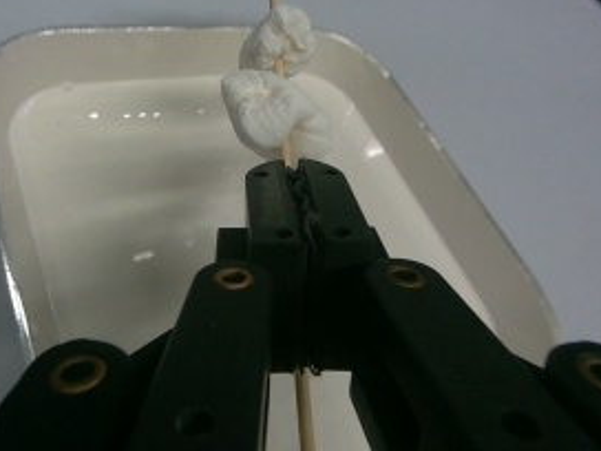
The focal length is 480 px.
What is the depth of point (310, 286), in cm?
8.1
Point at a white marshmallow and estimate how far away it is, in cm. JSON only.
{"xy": [281, 38], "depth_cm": 12.4}
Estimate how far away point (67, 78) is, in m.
0.154
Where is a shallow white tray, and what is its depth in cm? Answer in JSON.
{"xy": [116, 158], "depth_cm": 14.8}
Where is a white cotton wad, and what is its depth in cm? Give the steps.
Pixel: (272, 111)
Edge pixels: (276, 76), (276, 158)
Apparent size = 158 - 76 = 82 px
Physical size ≈ 1.9 cm
Distance = focal length × physical size / apparent size = 480 × 1.9 / 82 = 11.1 cm
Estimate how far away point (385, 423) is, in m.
0.067
